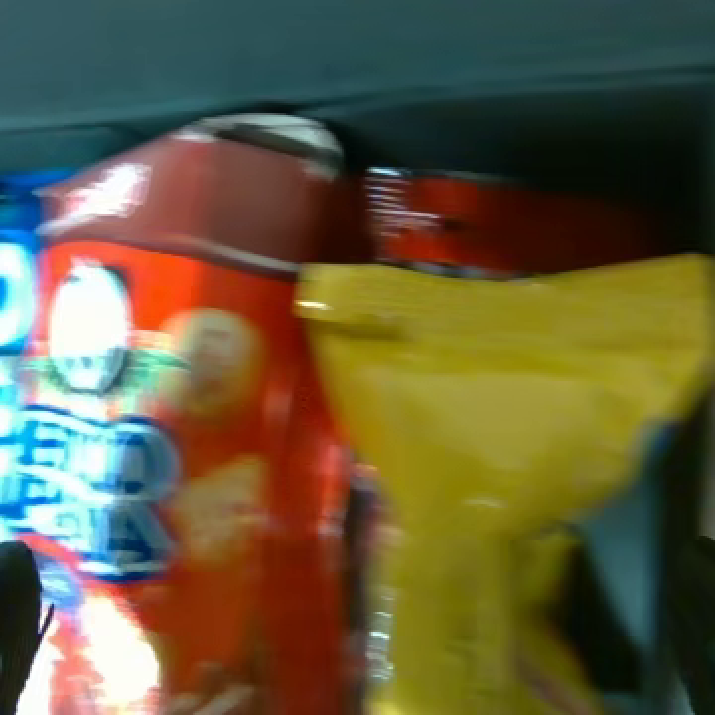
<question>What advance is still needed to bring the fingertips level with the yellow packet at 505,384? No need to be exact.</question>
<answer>1 centimetre</answer>
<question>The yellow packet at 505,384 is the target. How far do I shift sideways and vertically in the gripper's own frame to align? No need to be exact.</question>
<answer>right 2 centimetres; up 3 centimetres</answer>
